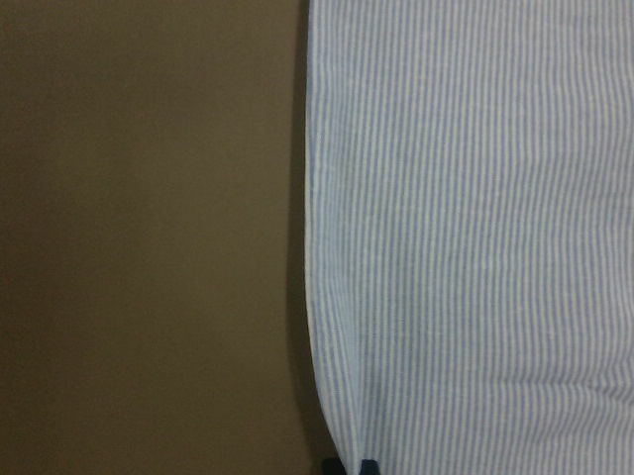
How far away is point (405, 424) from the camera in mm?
154

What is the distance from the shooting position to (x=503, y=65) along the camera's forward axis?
0.165m

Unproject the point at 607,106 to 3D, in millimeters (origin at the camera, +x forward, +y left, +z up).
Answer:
(164, -104, 48)

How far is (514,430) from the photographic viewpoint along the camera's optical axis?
0.155 m

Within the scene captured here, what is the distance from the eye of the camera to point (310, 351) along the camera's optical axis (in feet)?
0.509

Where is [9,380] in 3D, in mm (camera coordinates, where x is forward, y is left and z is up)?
(150, 101, -46)

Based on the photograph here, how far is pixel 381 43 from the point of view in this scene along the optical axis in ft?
0.537

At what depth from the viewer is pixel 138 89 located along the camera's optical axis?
0.159m

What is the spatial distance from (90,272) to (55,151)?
4.3 centimetres

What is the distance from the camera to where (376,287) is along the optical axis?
0.158 m

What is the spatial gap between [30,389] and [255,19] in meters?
0.147

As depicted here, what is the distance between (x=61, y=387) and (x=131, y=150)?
8.2cm

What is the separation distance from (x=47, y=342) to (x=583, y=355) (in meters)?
0.179

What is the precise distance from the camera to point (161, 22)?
0.161m

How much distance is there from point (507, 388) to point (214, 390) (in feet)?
0.323

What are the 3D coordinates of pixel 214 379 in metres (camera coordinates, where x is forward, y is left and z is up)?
(0.153, 0.034, -0.046)

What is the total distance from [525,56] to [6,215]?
0.188 meters

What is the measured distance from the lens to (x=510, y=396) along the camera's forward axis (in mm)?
155
